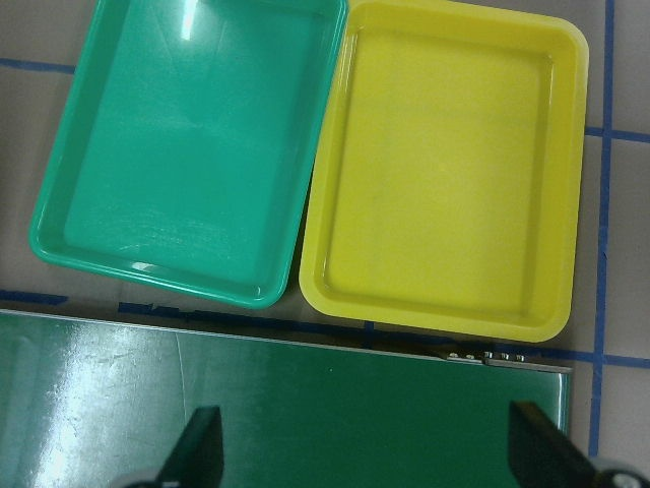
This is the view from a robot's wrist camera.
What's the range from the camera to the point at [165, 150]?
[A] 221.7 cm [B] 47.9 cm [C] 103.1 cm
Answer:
B
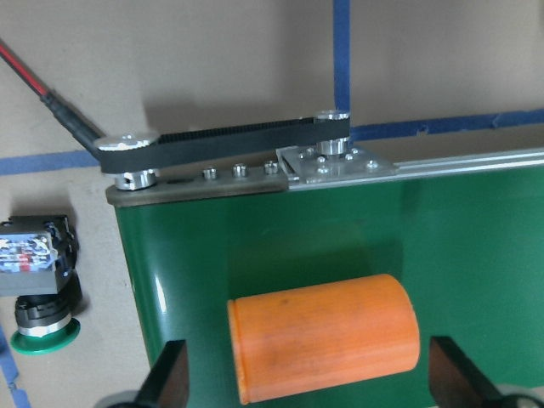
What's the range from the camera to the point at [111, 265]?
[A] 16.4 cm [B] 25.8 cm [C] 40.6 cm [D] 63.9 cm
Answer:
B
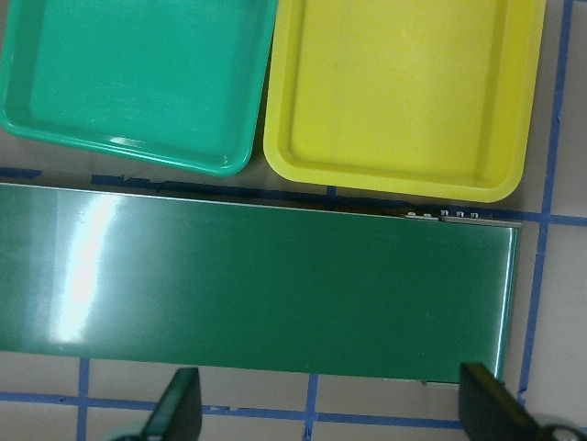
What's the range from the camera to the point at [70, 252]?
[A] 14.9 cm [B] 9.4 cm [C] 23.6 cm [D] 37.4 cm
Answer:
D
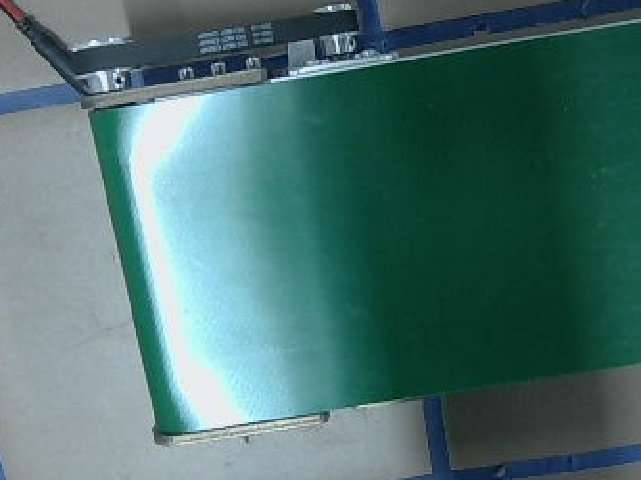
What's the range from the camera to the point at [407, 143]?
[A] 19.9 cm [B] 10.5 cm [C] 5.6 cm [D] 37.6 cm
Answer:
D
